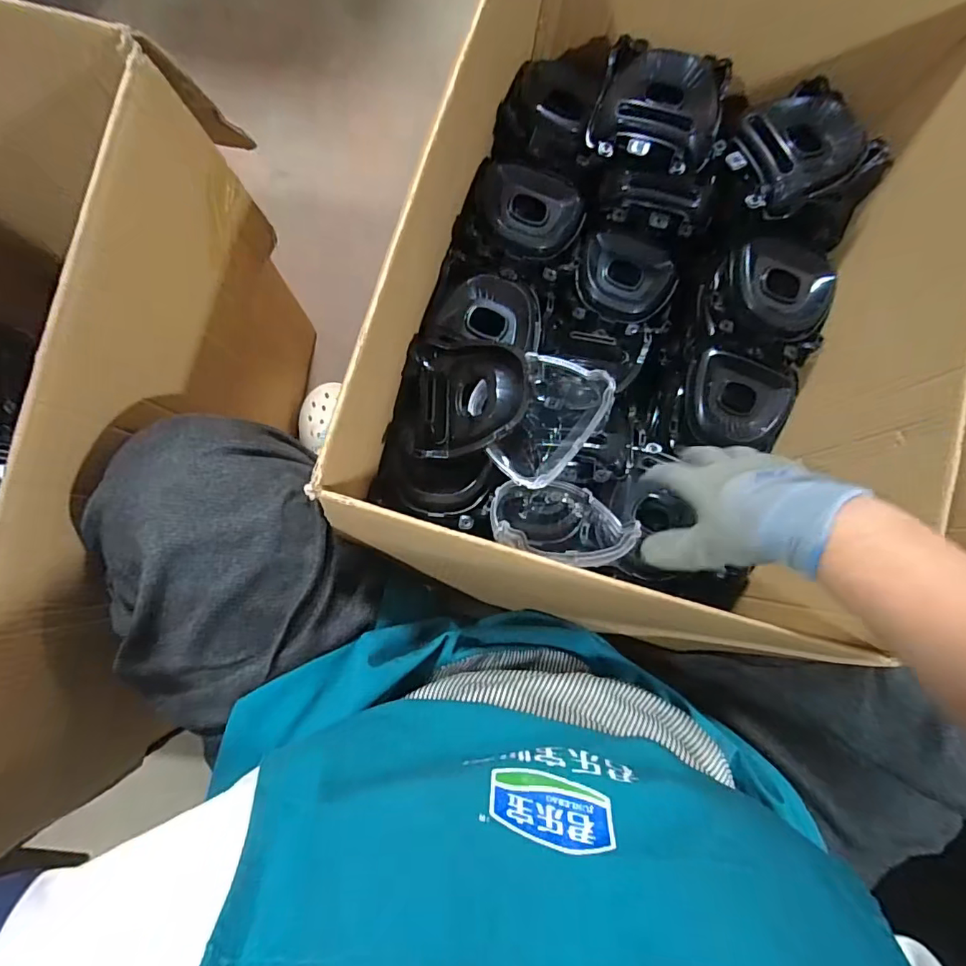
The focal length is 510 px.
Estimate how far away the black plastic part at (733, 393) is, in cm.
60.9
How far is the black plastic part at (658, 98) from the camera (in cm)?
56.7
